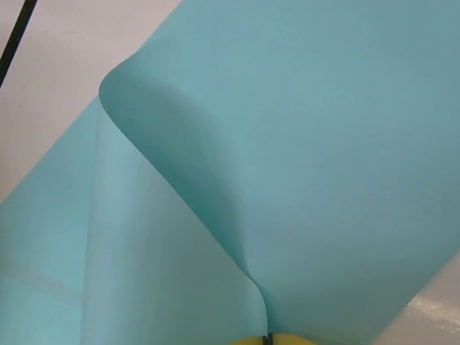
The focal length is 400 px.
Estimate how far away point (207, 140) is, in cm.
10.4
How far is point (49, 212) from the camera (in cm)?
10.9
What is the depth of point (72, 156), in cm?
10.9
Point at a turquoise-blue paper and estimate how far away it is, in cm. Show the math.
Pixel: (324, 121)
Edge pixels: (116, 68), (385, 325)
Span in the image = √((385 − 116)² + (325 − 68)²) = 372 px
Physical span ≈ 9.6 cm
Depth = focal length × physical span / span in the image = 400 × 9.6 / 372 = 10.3 cm
